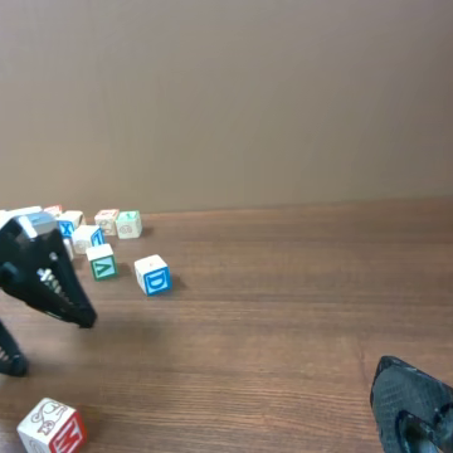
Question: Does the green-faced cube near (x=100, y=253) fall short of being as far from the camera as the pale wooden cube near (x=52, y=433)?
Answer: No

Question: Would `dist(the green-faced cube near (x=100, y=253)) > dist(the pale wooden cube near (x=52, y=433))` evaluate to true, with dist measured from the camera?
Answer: Yes

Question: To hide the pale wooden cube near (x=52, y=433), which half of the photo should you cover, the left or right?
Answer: Left

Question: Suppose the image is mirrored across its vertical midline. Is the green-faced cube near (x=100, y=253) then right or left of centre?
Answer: Right

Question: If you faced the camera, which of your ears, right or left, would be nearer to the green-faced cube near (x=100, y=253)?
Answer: Right

